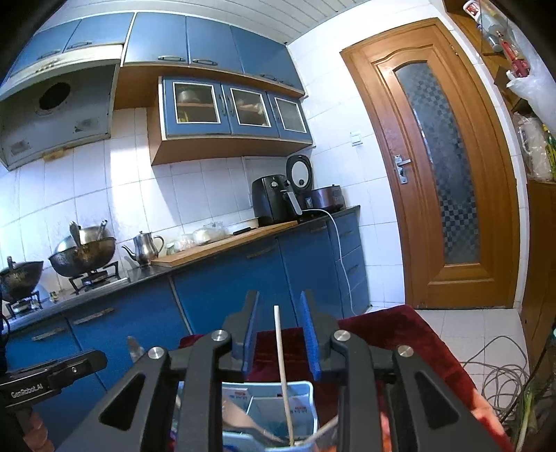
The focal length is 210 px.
(1) What is the distance between the camera and point x=126, y=368 in mm? Number only.
Solution: 439
(2) Estimate the extra distance from the camera to point x=334, y=115 compared with point x=392, y=87. Measure in mm. Number only.
Solution: 371
(3) For this image, determine the depth of point x=369, y=112. Measure in mm. Number only.
Solution: 1103
(4) How far into the scene is point x=305, y=162, counting from the camera in mm? Number only.
Solution: 1491
(5) Guess how far point x=393, y=376 is from the lens. Measure in mm. Number only.
Solution: 60
(6) What's the distance from my viewpoint to point x=398, y=79 in mm? Number only.
Solution: 880
(7) What is the true 3D distance from point x=334, y=115 to point x=369, y=112 in mm? Number only.
Solution: 277
